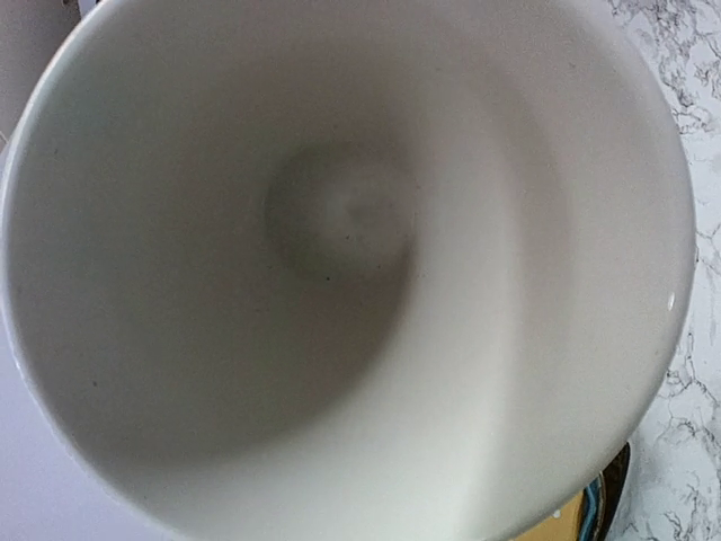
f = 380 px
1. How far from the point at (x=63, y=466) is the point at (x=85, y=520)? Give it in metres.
roughly 0.101 metres
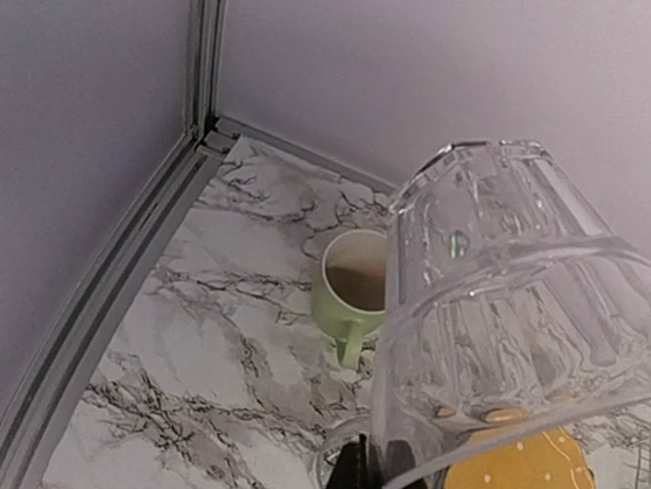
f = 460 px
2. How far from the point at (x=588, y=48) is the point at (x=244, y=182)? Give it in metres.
roughly 0.404 metres
